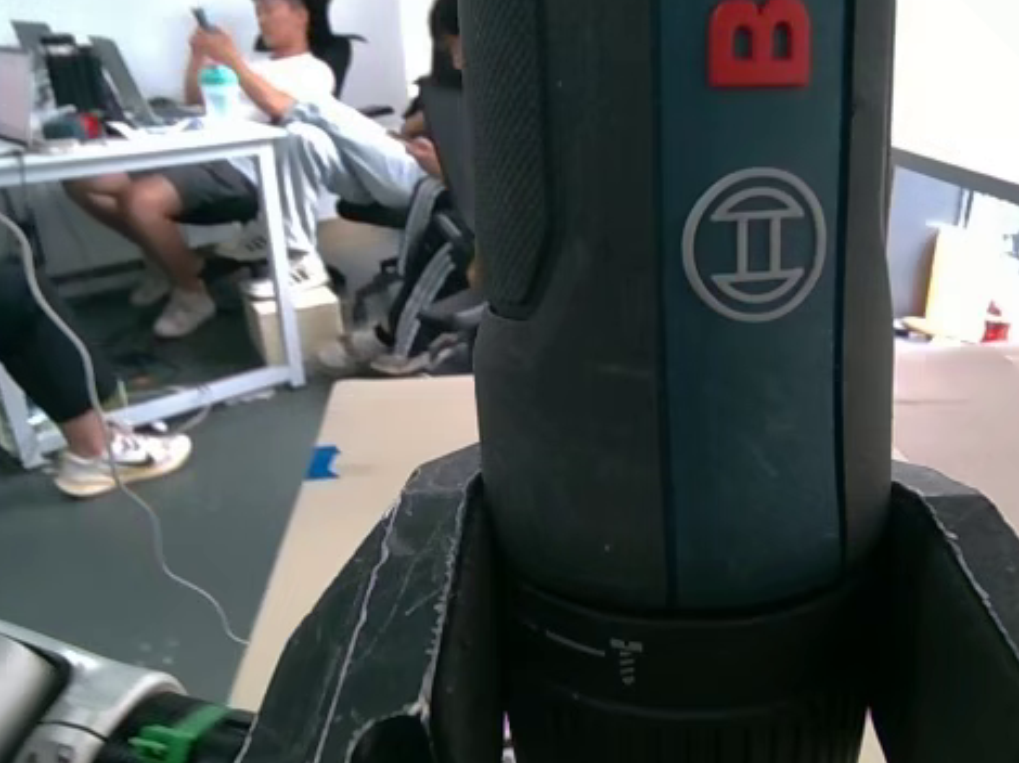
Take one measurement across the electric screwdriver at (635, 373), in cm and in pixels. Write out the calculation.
Real size ≈ 3.5 cm
Opposite edges: (475, 373), (889, 373)
Size in pixels = 889 - 475 = 414 px
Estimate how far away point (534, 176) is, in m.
0.064
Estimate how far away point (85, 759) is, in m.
0.237
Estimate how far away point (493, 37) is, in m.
0.064
